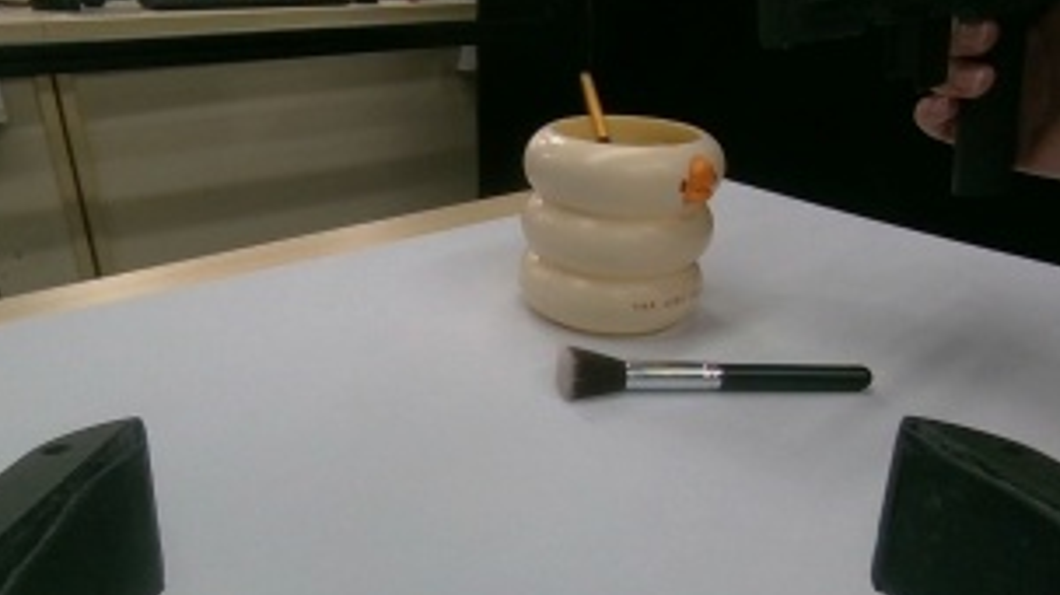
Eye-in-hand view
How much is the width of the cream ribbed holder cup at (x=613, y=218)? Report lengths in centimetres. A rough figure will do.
Maybe 10cm.
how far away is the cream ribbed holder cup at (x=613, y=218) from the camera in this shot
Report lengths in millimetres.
374mm from the camera.
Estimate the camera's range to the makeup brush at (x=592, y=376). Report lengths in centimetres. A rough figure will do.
Close to 35cm.
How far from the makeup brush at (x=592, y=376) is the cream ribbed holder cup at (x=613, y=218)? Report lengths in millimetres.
84mm
